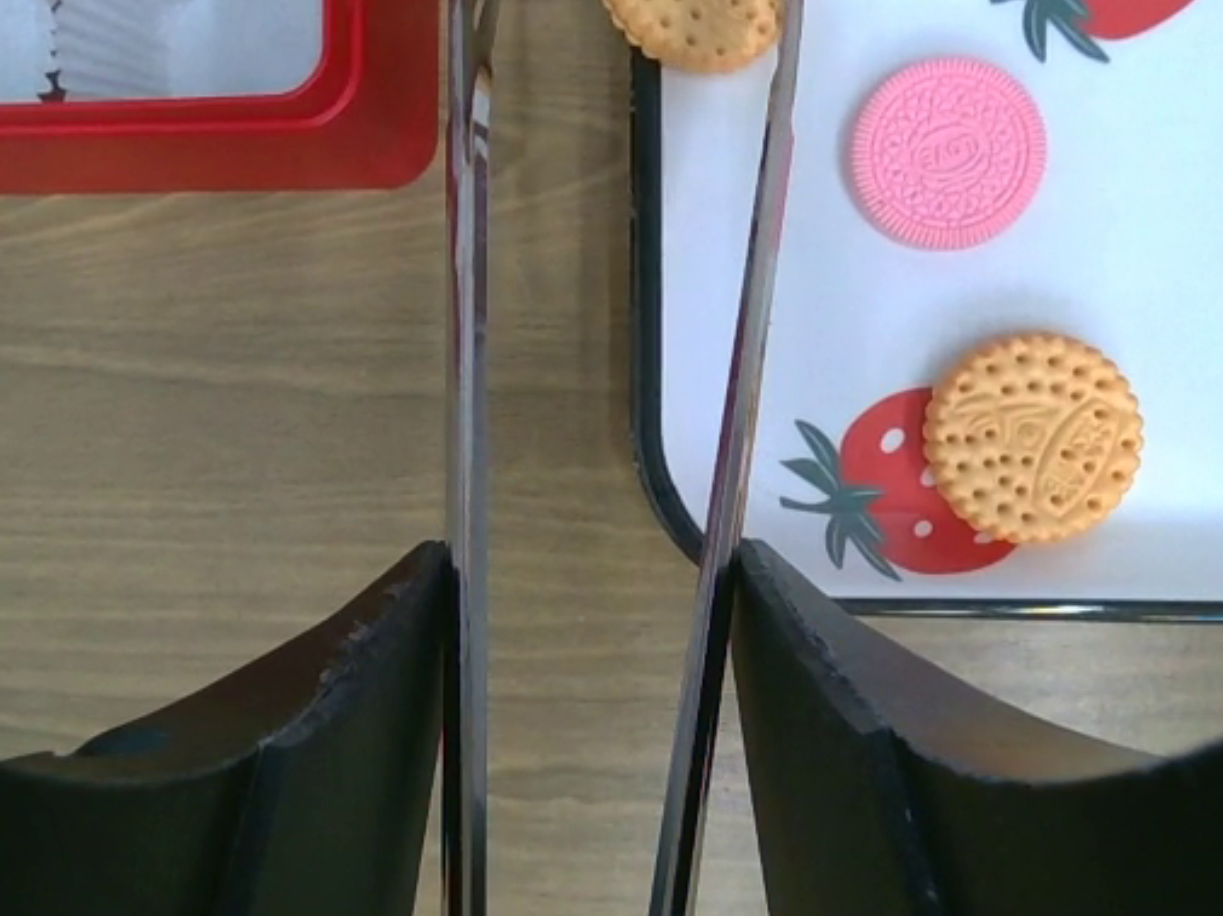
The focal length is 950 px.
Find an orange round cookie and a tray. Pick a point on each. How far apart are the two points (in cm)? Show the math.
Orange round cookie: pixel (1032, 434), depth ≈ 21.3 cm
Tray: pixel (1139, 253), depth ≈ 22.0 cm
Difference across the image ≈ 5.1 cm
Depth difference = 22.0 - 21.3 = 0.7 cm
Distance = sqrt(difference across the image^2 + depth difference^2) = sqrt(5.1^2 + 0.7^2) = 5.1 cm
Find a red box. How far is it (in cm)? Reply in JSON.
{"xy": [359, 129], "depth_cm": 20.4}
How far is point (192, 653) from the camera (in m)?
0.26
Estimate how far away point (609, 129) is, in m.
0.24
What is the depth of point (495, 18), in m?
0.23
